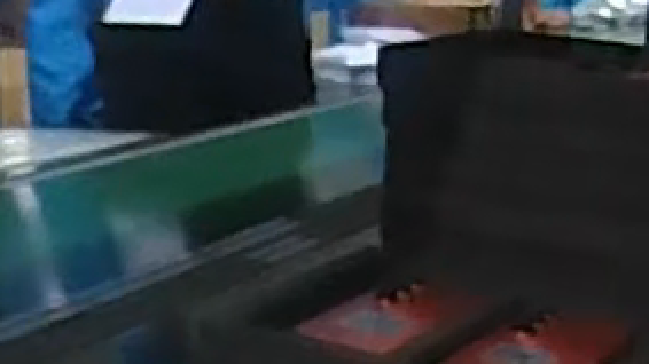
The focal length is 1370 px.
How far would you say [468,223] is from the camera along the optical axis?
3.165ft

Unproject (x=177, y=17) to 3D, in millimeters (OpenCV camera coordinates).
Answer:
(-242, -273, 2275)

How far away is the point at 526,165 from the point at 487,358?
0.183m

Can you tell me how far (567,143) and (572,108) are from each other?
0.024 m

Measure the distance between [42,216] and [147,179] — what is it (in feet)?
0.720

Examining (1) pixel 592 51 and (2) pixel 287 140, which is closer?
(1) pixel 592 51

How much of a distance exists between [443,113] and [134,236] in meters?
1.412

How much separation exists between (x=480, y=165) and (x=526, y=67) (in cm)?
7.7

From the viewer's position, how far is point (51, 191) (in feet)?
7.768

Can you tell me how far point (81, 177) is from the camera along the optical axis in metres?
2.338

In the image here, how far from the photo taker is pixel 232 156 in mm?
2329

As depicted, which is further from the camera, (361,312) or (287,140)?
(287,140)

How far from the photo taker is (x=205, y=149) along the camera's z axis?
7.560 feet

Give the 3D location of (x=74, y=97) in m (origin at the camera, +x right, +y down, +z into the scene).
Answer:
(-0.443, -0.151, 2.462)

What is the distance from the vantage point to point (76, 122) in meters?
2.628

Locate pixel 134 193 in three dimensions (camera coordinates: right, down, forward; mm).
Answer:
(-315, 19, 2298)

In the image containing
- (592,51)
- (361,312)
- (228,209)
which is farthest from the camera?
(228,209)

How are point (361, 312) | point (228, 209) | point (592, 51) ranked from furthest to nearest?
point (228, 209) → point (592, 51) → point (361, 312)

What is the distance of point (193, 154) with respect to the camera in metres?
2.274

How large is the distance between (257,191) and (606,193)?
4.858 ft

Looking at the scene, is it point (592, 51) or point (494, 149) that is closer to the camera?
point (494, 149)

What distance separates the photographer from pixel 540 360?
2.773ft

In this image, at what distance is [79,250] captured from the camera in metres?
2.348
